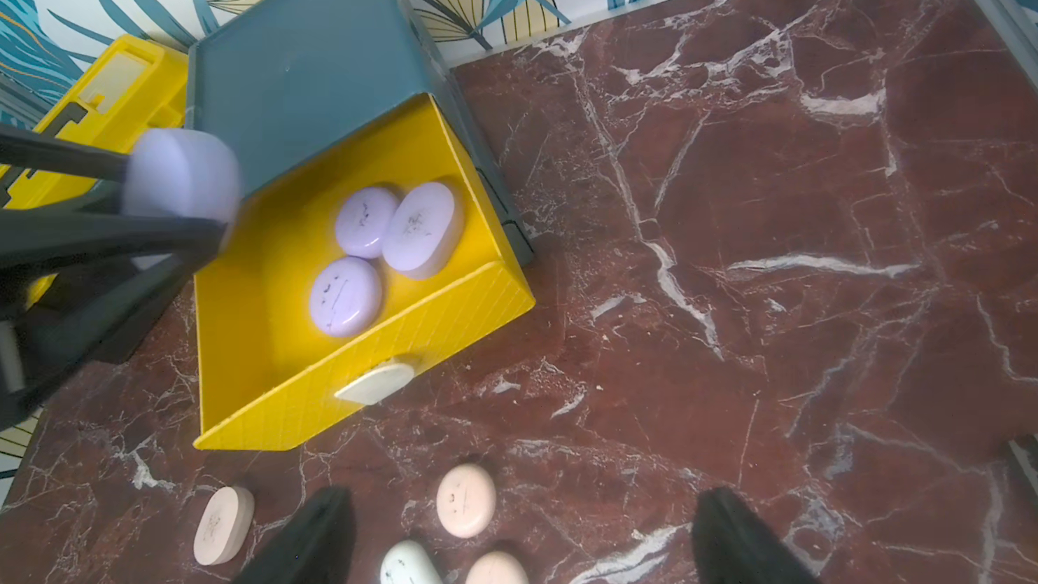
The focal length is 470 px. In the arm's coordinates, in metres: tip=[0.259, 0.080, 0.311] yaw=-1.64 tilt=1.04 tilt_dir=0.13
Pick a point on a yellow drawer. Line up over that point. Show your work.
Yellow drawer: at (243, 356)
Where the gripper would land: (657, 536)
Gap right in the picture ≈ -0.226 m
Gap up in the picture ≈ 0.089 m
Picture right, in the arm's axes = (cos(yaw), sin(yaw)) = (cos(-1.64), sin(-1.64)) = (-0.069, -0.998)
Picture up, in the arm's axes = (-sin(yaw), cos(yaw)) = (0.998, -0.069)
Move = gap right × picture right + gap up × picture up = -0.226 × (-0.069, -0.998) + 0.089 × (0.998, -0.069) = (0.104, 0.219) m
New position = tip + move = (0.259, 0.080) + (0.104, 0.219) = (0.363, 0.299) m
Distance to move = √(0.104² + 0.219²) = 0.242 m
Already lined up (within 0.02 m)? 0.242 ≥ 0.02, so no
